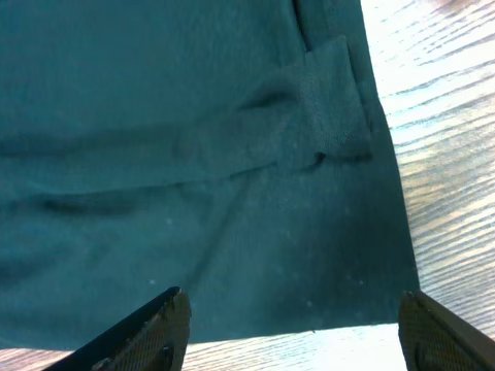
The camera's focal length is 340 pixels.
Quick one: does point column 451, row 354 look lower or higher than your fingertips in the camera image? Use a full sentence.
In the camera image, point column 451, row 354 appears lower than the fingertips.
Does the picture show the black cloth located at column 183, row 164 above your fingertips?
Yes.
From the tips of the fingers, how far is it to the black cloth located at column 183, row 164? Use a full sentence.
The separation between the fingertips and the black cloth located at column 183, row 164 measures 130 millimeters.
